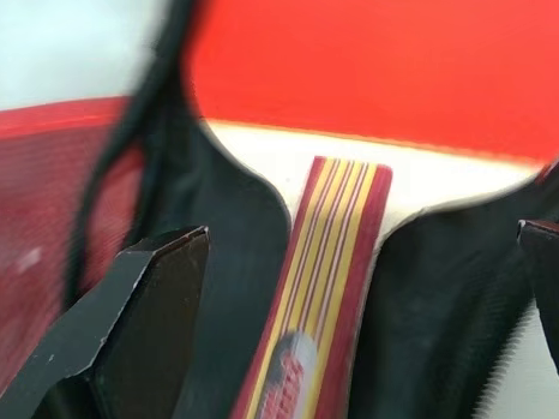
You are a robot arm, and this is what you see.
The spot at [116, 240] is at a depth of 0.193 m.
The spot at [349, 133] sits 0.169 m from the camera.
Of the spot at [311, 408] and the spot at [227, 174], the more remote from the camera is the spot at [227, 174].
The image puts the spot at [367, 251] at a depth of 0.153 m.
